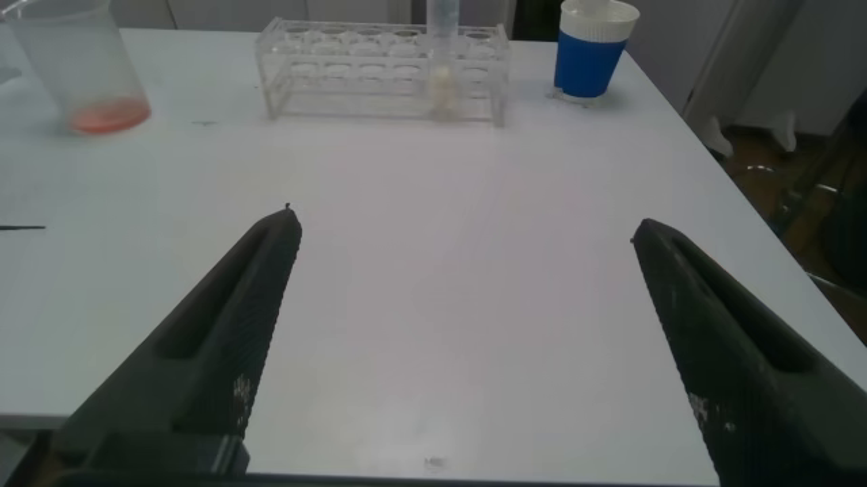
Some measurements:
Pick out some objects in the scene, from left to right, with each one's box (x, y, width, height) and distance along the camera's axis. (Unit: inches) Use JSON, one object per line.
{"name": "clear plastic cup", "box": [3, 0, 147, 134], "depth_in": 14.4}
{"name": "clear test tube rack", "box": [256, 18, 253, 109], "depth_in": 17.6}
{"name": "clear plastic test tube", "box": [427, 0, 32, 118], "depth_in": 17.6}
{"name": "blue paper cup", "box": [554, 0, 85, 103], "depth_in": 17.2}

